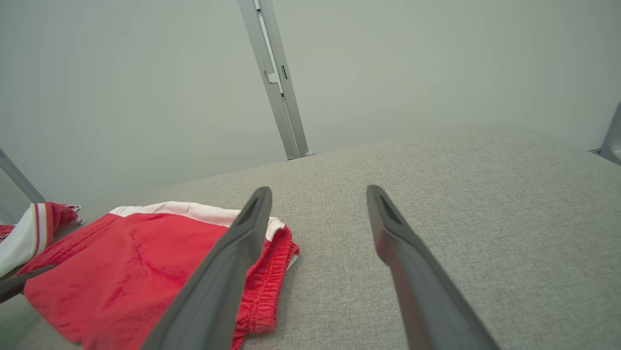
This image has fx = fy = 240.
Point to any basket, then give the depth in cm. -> The camera can't see the basket from here.
So how far away from us is pixel x=570, y=91 in this picture? -> Roughly 57.6 centimetres.
Is there a metal post in view? -> Yes
Looking at this photo, would you say pixel x=308, y=199 is nearer to the camera than pixel x=48, y=94? -> Yes
